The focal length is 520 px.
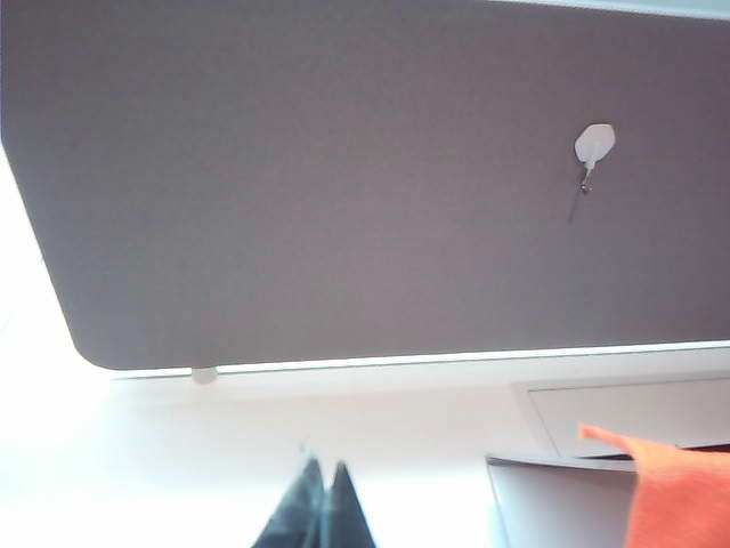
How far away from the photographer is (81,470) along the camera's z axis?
41.3 centimetres

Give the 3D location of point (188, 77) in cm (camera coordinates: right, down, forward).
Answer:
(-11.3, -12.0, 31.6)

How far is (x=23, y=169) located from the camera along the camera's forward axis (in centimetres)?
33.7

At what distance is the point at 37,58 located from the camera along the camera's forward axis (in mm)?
297

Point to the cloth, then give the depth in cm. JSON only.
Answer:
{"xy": [673, 491], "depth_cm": 20.2}

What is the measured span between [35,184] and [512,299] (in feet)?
1.280

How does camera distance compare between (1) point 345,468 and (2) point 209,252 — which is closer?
(2) point 209,252

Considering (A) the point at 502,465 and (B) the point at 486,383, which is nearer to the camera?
(A) the point at 502,465

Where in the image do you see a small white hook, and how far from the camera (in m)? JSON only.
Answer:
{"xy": [592, 142], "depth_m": 0.390}

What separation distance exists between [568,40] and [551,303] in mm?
243

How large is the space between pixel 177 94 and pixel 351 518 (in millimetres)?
307

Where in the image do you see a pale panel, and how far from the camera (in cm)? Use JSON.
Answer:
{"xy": [553, 502], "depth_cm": 41.8}

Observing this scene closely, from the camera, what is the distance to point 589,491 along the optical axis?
0.429 m

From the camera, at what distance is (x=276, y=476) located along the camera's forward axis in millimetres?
426

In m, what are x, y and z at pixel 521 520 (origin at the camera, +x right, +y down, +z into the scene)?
(0.114, 0.189, 0.403)

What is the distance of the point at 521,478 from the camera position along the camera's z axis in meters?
0.436

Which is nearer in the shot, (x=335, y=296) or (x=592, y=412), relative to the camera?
(x=335, y=296)

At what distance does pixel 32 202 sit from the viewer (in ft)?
1.155

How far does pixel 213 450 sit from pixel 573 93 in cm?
39.6

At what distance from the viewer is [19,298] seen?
55.8cm
